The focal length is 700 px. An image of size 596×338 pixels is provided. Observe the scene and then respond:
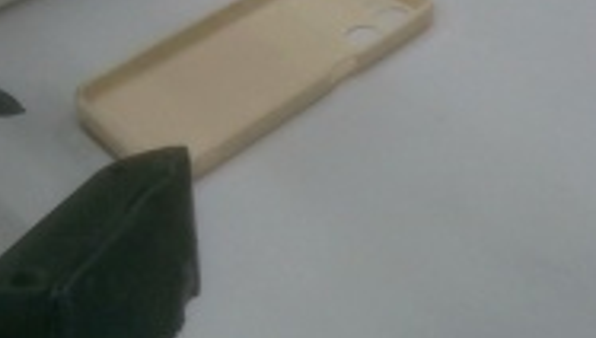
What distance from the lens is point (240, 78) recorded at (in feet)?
1.099

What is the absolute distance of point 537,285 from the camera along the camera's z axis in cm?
23.7

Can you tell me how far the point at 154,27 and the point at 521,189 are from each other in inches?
8.27

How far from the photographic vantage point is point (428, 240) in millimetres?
257

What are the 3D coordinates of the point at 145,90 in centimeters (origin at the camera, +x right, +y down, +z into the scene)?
(-7.0, -3.7, 33.7)

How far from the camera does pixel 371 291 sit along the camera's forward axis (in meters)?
0.246

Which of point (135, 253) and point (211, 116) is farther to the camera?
point (211, 116)

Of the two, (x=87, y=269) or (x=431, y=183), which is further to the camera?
(x=431, y=183)

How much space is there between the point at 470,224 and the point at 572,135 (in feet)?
0.219

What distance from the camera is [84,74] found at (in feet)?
1.150

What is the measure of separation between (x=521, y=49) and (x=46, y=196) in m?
0.223

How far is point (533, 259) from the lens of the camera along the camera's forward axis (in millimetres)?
244

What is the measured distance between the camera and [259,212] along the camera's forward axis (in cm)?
27.8

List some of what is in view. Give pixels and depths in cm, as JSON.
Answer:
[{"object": "case", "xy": [253, 55], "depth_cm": 34.5}]

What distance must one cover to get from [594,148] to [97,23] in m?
0.259

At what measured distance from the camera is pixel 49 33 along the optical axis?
378mm

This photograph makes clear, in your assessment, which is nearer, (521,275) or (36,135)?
(521,275)

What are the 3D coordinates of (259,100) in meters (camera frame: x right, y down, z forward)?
(-0.016, -0.032, 0.323)
